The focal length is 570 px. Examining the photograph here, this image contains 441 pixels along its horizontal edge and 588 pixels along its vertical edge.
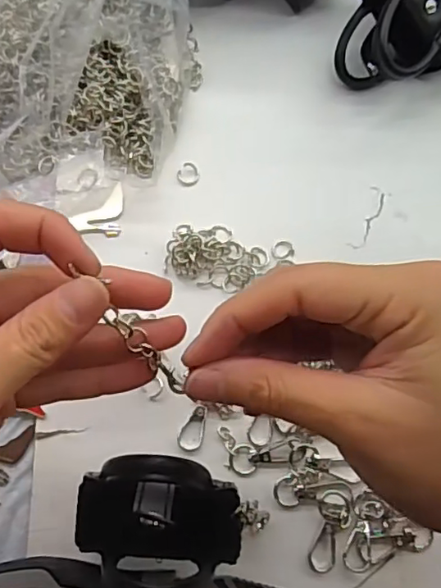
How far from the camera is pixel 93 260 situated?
0.575 ft

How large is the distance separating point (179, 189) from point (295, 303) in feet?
0.62

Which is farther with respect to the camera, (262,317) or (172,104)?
(172,104)

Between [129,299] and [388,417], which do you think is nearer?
[388,417]

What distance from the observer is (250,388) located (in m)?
0.18

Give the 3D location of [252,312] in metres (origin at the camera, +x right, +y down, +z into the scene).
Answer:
(0.010, 0.006, 0.181)

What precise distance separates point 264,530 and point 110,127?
24.3cm

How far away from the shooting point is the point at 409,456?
0.17 metres

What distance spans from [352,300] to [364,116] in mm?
231

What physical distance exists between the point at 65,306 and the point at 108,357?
0.04 m

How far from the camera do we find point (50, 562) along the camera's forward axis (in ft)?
0.86

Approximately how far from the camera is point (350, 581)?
287mm

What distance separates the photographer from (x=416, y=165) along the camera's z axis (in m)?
0.36

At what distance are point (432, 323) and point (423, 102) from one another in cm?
25.2

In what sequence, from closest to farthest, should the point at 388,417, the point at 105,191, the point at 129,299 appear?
the point at 388,417 → the point at 129,299 → the point at 105,191

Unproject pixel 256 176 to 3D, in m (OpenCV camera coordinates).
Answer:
(0.021, -0.071, 0.355)

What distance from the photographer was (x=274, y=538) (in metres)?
0.29

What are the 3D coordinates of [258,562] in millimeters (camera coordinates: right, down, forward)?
(19, 135, 284)

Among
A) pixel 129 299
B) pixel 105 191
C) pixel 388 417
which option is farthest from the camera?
pixel 105 191

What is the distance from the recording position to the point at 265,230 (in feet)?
1.13

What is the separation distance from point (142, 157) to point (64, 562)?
229mm

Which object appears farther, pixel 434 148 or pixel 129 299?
pixel 434 148

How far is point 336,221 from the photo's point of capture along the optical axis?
350 millimetres
